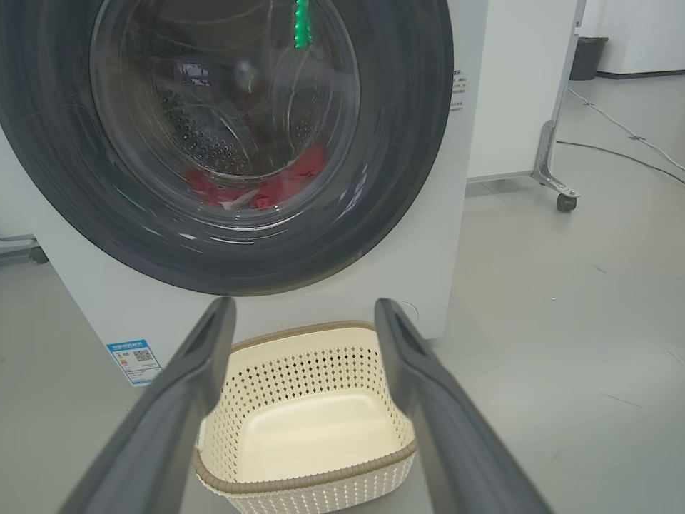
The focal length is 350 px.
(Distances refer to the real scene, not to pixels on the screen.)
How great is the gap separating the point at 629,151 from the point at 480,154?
0.844 meters

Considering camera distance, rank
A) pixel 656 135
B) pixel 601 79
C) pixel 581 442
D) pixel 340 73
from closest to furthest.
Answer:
pixel 340 73 → pixel 581 442 → pixel 656 135 → pixel 601 79

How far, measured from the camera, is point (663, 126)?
174.4 centimetres

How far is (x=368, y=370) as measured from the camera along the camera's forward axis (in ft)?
1.876

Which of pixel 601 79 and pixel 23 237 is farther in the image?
pixel 601 79

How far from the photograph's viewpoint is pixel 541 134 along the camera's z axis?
1142mm

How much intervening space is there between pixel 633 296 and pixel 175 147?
946mm

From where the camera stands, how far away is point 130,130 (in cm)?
40.7

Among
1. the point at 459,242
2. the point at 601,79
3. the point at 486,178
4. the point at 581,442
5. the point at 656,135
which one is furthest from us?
the point at 601,79

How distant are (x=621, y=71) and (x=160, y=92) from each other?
10.906ft

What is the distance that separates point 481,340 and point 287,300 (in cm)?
39.9

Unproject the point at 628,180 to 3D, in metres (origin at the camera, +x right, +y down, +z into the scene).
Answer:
(1.013, -0.272, 1.295)

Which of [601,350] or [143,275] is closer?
[143,275]

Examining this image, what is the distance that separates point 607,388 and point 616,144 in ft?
4.672

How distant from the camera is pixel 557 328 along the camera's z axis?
716 millimetres

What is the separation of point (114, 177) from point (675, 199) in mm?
1528

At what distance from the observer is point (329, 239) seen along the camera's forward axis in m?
0.454

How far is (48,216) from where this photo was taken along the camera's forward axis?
41.5 cm

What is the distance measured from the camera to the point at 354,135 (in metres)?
0.438

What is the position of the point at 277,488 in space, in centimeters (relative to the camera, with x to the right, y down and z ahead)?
(-6.6, 23.6, 33.4)

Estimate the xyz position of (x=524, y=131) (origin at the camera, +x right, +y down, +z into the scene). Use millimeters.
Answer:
(561, -387, 1129)

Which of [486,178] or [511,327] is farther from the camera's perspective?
[486,178]

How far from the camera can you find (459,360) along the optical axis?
0.652 m
